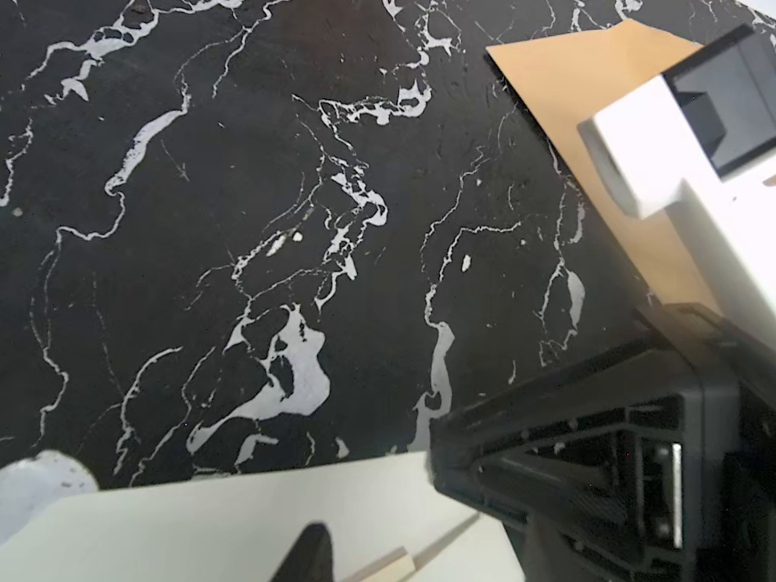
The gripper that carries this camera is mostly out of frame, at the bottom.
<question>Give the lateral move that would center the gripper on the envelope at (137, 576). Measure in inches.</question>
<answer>About 3.2 in to the left.</answer>
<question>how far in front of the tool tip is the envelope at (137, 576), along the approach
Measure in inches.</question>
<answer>About 1.2 in.</answer>
